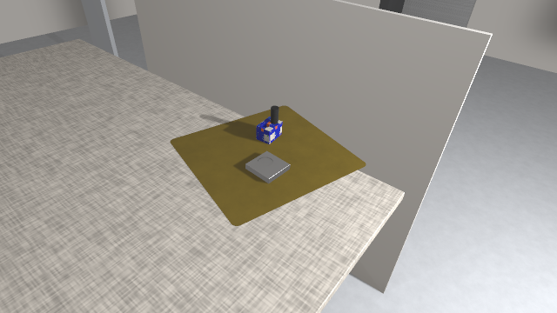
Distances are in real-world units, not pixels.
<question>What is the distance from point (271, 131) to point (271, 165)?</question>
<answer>137 millimeters</answer>
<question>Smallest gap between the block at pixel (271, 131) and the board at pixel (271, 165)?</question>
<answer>56 millimeters</answer>
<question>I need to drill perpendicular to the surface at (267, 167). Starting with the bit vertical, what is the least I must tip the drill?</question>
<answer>6 deg</answer>
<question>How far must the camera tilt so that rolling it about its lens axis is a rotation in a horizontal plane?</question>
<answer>53 deg</answer>
